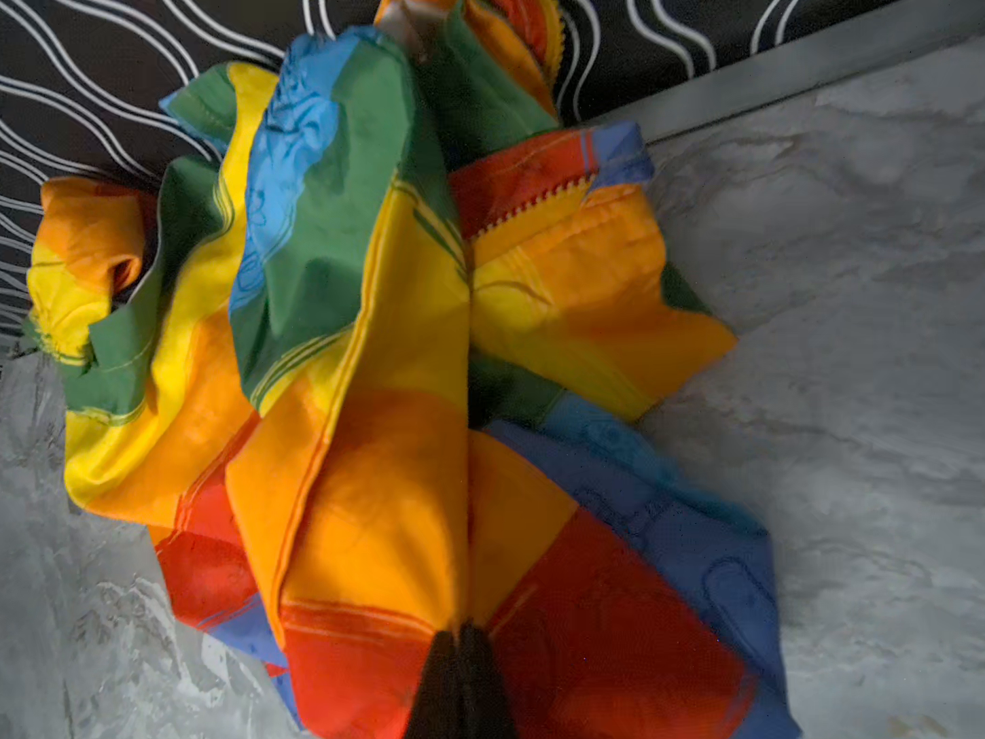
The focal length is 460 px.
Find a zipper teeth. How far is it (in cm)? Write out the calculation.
Pixel: (556, 191)
Opposite edges: (474, 233), (588, 175)
Size in the image = sqrt((588 - 474)^2 + (233 - 175)^2) = 128 px
Actual size: about 4.0 cm
Depth = focal length * actual size / size in the image = 460 * 4.0 / 128 = 14.4 cm
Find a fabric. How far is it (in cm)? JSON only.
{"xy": [411, 281], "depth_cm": 13.4}
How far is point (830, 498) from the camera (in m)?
0.140
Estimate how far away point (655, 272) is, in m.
0.141
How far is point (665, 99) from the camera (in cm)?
19.8
